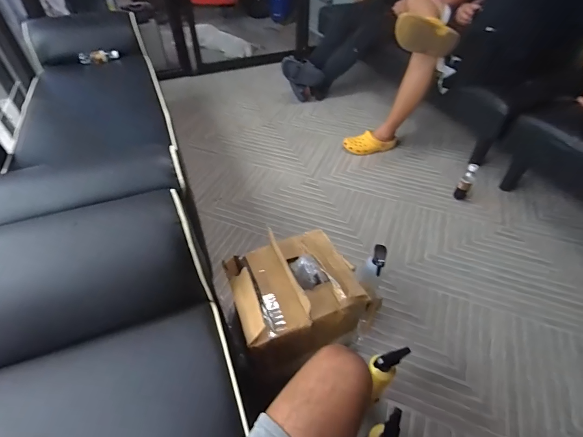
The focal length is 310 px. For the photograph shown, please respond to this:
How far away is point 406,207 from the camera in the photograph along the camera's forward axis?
4.765 feet

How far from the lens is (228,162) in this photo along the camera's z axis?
170.5 centimetres

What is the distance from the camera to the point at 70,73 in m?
1.579

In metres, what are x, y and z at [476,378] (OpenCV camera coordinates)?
(0.539, 0.471, 0.905)

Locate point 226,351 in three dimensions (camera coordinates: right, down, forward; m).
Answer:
(-0.125, 0.256, 0.580)

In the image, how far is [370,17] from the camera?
6.704 ft

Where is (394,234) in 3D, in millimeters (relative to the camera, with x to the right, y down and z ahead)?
(437, 71, 1327)

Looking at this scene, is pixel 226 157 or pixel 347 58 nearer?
pixel 226 157

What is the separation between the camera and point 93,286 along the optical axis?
0.621 metres

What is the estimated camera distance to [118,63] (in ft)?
5.622

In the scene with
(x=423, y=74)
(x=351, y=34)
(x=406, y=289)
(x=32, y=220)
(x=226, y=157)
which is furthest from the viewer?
(x=351, y=34)

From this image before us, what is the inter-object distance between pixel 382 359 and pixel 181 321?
17.75 inches

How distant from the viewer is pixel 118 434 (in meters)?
0.534

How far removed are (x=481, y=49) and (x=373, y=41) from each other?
25.88 inches

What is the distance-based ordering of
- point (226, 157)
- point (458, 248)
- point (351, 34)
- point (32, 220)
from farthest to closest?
point (351, 34), point (226, 157), point (458, 248), point (32, 220)

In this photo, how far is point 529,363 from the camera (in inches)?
36.75

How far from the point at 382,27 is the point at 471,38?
544 mm

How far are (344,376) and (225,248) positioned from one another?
0.883 meters

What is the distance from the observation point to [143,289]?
64.5cm

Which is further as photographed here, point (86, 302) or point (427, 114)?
point (427, 114)

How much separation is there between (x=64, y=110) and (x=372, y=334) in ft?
5.050

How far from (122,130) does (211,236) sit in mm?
614

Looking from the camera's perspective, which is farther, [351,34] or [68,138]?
[351,34]
